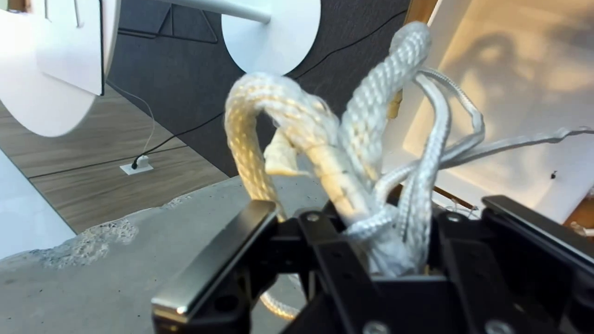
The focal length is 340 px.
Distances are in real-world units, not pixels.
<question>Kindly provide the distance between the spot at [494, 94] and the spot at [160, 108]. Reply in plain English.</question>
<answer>In the real scene, the spot at [494, 94] and the spot at [160, 108] are separated by 2.07 meters, point to point.</answer>
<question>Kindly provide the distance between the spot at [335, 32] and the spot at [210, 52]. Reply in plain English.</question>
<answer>In the real scene, the spot at [335, 32] and the spot at [210, 52] are separated by 0.76 meters, point to point.</answer>
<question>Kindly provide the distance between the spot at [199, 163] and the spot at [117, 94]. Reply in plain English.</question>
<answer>In the real scene, the spot at [199, 163] and the spot at [117, 94] are separated by 0.97 meters, point to point.</answer>
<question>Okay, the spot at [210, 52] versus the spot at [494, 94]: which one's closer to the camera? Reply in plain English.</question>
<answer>The nearer to the camera, of the spot at [210, 52] and the spot at [494, 94], is the spot at [494, 94].</answer>
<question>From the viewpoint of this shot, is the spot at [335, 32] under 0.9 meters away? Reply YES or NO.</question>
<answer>NO.</answer>
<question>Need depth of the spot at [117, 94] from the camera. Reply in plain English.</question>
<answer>The spot at [117, 94] sits 2.47 meters from the camera.</answer>
